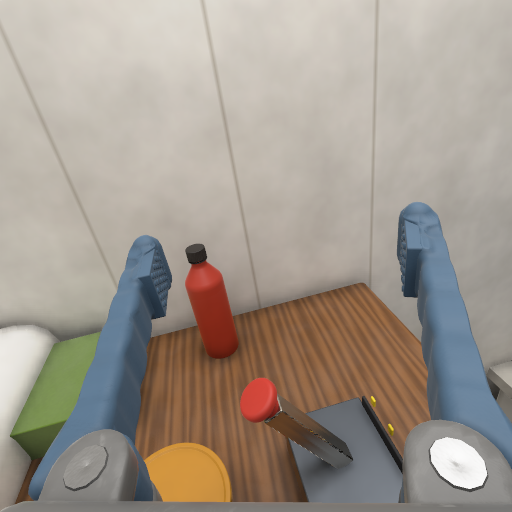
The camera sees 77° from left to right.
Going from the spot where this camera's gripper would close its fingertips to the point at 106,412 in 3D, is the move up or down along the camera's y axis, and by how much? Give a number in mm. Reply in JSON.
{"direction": "down", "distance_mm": 48}

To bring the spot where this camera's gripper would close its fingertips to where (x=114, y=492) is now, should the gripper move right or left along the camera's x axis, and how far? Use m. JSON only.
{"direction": "left", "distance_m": 0.040}

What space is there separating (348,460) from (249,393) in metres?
0.146

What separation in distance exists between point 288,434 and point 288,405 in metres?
0.025

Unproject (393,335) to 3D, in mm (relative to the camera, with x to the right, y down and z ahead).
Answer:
(237, 137, 553)

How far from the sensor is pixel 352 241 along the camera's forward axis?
64.3 centimetres

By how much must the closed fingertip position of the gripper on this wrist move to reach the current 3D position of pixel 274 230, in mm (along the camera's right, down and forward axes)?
(23, -41, 419)

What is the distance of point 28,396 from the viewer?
0.481 m

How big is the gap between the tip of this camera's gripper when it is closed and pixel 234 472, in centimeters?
35.8

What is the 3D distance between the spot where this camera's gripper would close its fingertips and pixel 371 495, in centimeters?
28.7

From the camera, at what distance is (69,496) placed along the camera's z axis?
6.6cm

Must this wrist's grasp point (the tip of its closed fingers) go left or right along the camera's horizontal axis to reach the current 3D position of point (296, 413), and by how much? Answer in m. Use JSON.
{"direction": "right", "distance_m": 0.025}

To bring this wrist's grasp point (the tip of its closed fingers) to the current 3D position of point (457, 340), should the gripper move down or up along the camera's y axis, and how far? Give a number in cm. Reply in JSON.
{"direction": "down", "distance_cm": 2.9}

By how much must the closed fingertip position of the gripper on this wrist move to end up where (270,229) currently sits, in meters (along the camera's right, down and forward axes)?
(0.016, -0.043, 0.416)

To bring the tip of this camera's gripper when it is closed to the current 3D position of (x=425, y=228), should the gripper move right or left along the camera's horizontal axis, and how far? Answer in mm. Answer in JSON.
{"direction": "right", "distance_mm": 64}

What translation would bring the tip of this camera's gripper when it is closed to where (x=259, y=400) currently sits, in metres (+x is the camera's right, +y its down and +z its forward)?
(-0.008, 0.124, 0.087)

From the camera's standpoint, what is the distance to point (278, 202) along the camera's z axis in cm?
57.1

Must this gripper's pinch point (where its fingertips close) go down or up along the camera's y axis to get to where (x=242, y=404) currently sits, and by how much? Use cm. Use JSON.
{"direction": "down", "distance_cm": 13.2}

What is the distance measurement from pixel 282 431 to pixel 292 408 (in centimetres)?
2.1

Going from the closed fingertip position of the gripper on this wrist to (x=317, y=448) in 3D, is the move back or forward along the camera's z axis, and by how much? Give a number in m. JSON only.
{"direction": "forward", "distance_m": 0.130}
